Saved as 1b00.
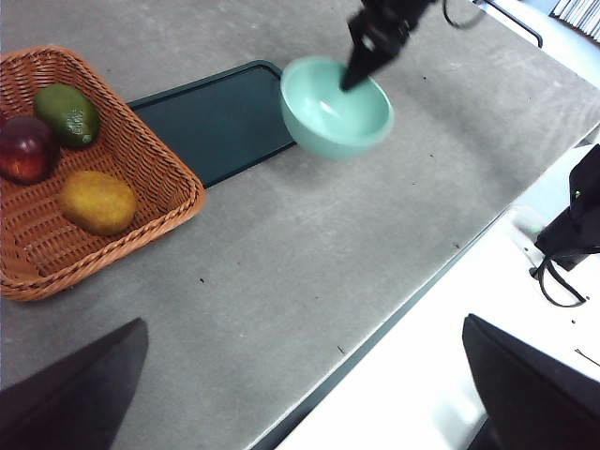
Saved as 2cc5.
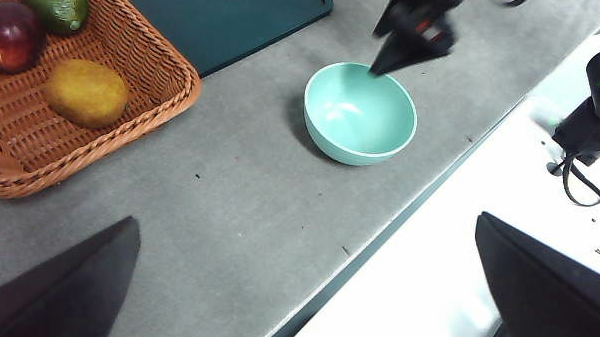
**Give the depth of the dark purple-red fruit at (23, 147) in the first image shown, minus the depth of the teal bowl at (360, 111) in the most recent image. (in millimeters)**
-121 mm.

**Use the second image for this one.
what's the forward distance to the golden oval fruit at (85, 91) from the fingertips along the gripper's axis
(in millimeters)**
Approximately 279 mm.

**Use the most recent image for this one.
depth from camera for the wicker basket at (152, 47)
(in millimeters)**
Approximately 444 mm.

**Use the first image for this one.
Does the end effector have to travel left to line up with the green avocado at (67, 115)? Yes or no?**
Yes.

